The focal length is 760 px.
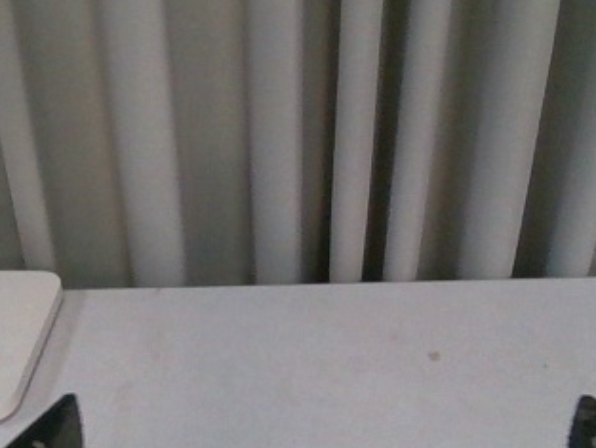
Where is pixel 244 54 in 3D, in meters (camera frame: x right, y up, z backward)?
(-0.042, 0.130, -0.585)

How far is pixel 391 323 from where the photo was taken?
1.948 feet

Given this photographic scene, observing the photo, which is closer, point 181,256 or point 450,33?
point 450,33

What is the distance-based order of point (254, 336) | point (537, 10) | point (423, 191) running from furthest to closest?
point (423, 191) → point (254, 336) → point (537, 10)

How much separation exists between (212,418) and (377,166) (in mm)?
259

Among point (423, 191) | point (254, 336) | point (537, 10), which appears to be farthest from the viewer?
point (423, 191)

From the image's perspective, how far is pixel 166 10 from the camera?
1.804 ft

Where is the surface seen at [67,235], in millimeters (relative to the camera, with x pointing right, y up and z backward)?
(-204, -10, -661)

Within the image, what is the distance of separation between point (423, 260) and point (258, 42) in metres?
0.24

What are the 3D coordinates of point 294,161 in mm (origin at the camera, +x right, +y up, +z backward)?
(-4, 50, -607)

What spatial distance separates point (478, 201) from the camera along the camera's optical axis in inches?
24.74

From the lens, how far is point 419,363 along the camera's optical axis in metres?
0.55

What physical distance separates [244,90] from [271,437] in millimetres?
274

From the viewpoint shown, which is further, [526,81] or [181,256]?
[181,256]

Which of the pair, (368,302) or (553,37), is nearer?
(553,37)

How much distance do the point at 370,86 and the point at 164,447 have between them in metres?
0.30

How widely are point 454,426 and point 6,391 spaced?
0.946 ft

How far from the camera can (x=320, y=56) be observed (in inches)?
23.11

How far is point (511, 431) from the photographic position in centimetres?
48.6

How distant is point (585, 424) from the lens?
99 mm

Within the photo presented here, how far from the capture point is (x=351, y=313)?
607 millimetres

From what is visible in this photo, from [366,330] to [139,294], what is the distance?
19.0cm

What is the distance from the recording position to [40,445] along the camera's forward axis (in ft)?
0.28
